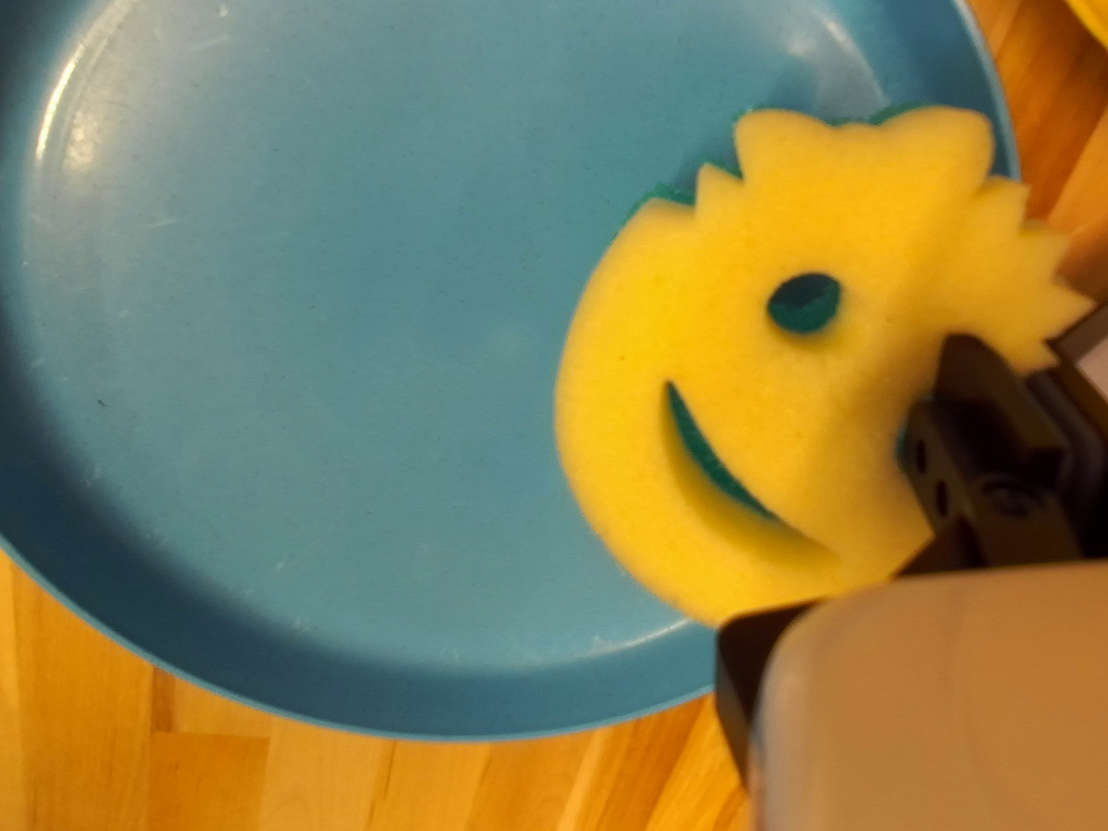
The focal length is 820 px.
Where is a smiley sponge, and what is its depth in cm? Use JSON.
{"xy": [845, 307], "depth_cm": 14.6}
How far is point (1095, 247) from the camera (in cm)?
22.7
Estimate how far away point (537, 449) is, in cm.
22.7
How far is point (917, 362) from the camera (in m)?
0.147
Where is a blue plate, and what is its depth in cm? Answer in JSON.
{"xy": [285, 197], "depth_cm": 18.3}
